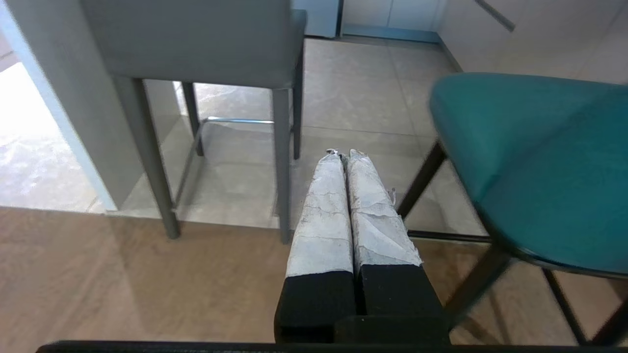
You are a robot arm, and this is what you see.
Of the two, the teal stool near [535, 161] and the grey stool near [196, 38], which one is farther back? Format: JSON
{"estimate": "grey stool"}

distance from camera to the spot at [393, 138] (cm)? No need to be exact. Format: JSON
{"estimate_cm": 149}

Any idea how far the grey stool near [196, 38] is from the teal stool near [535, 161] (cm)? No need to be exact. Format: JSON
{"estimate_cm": 58}

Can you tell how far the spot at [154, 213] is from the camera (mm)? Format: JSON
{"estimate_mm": 1076}

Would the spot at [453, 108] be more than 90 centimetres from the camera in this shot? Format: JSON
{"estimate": false}

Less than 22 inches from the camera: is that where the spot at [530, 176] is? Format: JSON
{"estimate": true}

